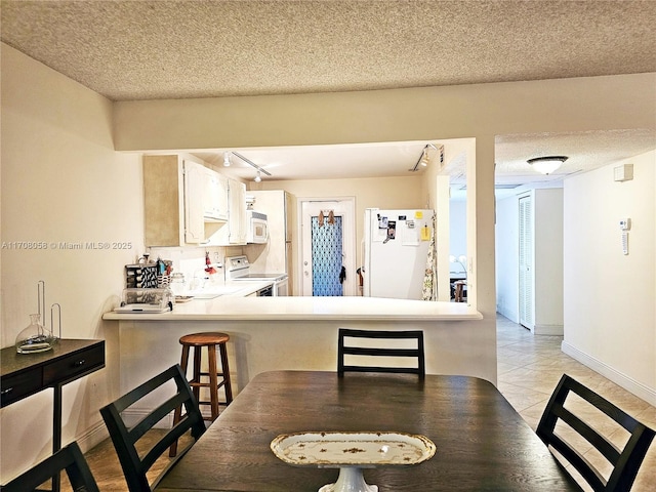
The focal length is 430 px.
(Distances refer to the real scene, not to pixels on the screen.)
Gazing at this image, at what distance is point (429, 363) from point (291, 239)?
3.78 m

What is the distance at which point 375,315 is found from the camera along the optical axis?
286 centimetres

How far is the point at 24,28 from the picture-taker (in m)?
2.01

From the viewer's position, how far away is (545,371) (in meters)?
4.38

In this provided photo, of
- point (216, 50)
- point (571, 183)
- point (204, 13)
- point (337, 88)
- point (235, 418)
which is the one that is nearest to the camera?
point (235, 418)

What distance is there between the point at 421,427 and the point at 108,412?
3.21 ft

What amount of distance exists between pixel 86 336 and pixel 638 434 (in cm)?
291

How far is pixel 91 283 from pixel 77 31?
5.05ft

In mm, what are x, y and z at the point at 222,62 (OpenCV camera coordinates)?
(-584, -1023, 2400)

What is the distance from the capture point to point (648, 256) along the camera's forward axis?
3.49 m

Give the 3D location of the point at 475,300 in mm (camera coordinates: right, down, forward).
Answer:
(986, 368, 2893)

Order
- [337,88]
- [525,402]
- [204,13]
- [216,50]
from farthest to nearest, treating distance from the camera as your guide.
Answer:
[525,402] → [337,88] → [216,50] → [204,13]

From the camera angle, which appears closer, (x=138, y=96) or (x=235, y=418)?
(x=235, y=418)

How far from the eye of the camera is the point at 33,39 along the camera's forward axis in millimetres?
2123

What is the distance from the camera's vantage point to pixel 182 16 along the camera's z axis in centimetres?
193

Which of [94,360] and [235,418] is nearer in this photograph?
[235,418]

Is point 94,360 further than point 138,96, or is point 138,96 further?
point 138,96

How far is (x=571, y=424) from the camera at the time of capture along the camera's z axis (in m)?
1.39

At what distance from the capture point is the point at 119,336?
3.15 metres

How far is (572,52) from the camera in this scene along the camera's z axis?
2.33 m

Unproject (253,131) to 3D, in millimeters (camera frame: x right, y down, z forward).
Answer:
(-509, -784, 2959)

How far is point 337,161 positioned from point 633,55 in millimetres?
3082

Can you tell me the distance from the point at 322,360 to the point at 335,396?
1282 mm
